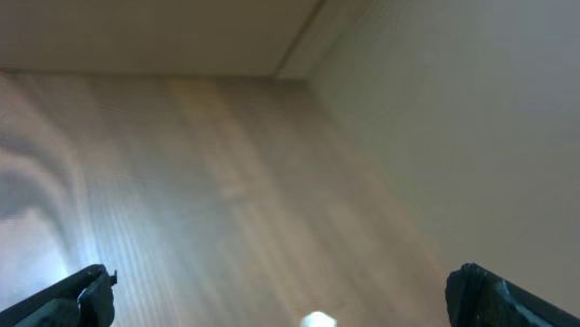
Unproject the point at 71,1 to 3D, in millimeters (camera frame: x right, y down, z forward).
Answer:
(-283, -209, 445)

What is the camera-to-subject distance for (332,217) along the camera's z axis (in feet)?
2.027

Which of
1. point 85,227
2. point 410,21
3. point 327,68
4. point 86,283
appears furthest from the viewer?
point 327,68

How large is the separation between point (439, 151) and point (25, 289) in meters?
0.652

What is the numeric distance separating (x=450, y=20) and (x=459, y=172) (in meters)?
0.274

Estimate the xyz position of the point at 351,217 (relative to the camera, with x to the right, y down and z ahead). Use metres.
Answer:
(0.113, 0.099, 0.646)

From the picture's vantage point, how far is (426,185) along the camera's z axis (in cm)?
69.8

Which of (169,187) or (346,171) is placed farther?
(346,171)

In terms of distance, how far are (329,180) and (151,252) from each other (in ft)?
1.192

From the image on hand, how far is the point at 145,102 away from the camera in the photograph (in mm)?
560

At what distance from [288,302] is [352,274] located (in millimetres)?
137

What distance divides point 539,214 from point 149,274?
1.937 ft

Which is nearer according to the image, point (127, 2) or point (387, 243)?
point (127, 2)

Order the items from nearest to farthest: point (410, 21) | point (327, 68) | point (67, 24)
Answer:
1. point (67, 24)
2. point (410, 21)
3. point (327, 68)

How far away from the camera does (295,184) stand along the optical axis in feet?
2.046

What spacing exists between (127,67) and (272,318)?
0.449 m

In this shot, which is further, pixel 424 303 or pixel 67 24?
pixel 424 303

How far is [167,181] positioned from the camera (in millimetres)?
488

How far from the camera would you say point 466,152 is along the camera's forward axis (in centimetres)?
63.6

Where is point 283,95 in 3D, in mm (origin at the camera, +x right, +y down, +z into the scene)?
(-15, -153, 787)

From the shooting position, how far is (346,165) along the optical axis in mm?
742

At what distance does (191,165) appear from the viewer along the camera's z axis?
1.729ft

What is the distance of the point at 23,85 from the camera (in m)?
0.464
